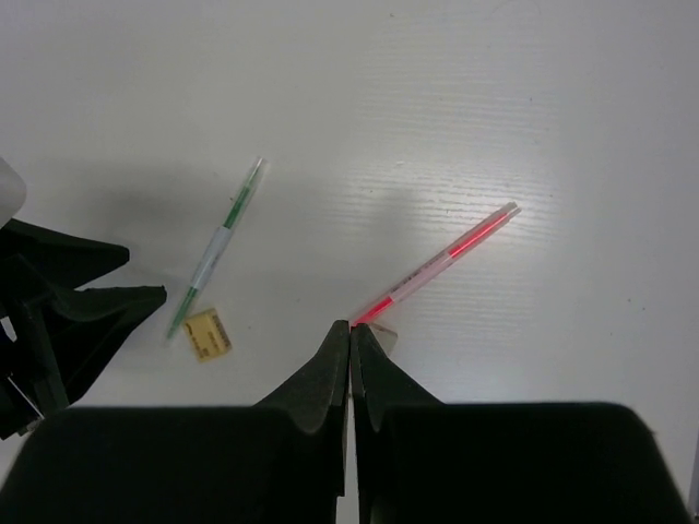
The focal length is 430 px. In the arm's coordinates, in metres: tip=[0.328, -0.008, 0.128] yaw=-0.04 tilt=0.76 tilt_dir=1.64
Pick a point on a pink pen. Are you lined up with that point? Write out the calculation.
Pink pen: pixel (500, 217)
Spot straight below the gripper: (374, 278)
Error right in the image ≈ 0.082 m
Error up in the image ≈ 0.040 m
Image right, in the arm's axes = (cos(yaw), sin(yaw)) = (cos(-0.04), sin(-0.04)) = (0.999, -0.040)
Image up, in the arm's axes = (-sin(yaw), cos(yaw)) = (0.040, 0.999)
Move = error right × image right + error up × image up = 0.082 × (0.999, -0.040) + 0.040 × (0.040, 0.999) = (0.084, 0.037) m
New position = tip + move = (0.328, -0.008) + (0.084, 0.037) = (0.412, 0.029) m
Distance to move = √(0.084² + 0.037²) = 0.092 m
Lined up (within 0.02 m)? 0.092 ≥ 0.02, so no
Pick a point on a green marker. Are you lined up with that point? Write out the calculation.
Green marker: pixel (222, 237)
Spot straight below the gripper: (374, 278)
Error right in the image ≈ -0.103 m
Error up in the image ≈ 0.028 m
Image right, in the arm's axes = (cos(yaw), sin(yaw)) = (cos(-0.04), sin(-0.04)) = (0.999, -0.040)
Image up, in the arm's axes = (-sin(yaw), cos(yaw)) = (0.040, 0.999)
Move = error right × image right + error up × image up = -0.103 × (0.999, -0.040) + 0.028 × (0.040, 0.999) = (-0.102, 0.032) m
New position = tip + move = (0.328, -0.008) + (-0.102, 0.032) = (0.226, 0.024) m
Distance to move = √((-0.102)² + 0.032²) = 0.107 m
Lined up (within 0.02 m)? 0.107 ≥ 0.02, so no
